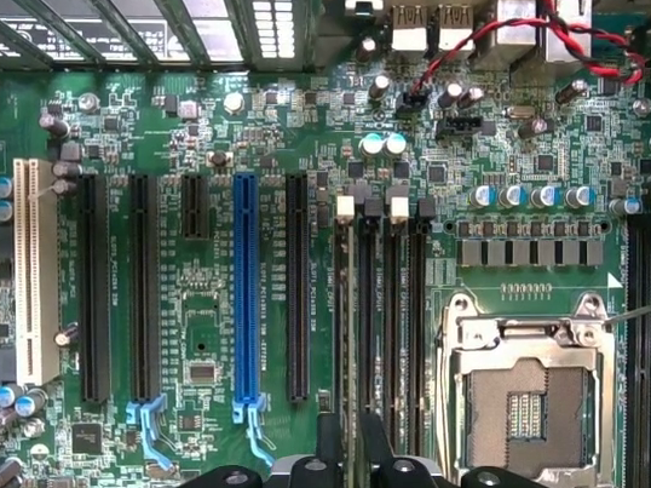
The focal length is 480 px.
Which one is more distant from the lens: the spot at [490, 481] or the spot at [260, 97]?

Given the spot at [490, 481] and the spot at [260, 97], the farther one from the lens is the spot at [260, 97].

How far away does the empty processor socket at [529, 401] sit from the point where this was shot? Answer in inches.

In camera coordinates, the empty processor socket at [529, 401] has a depth of 7.9 inches.

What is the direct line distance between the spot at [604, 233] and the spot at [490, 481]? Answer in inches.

The estimated distance from the spot at [490, 481] to the spot at [604, 233] is 5.6 inches.

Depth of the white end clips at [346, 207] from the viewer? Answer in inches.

The white end clips at [346, 207] sits 7.0 inches from the camera.

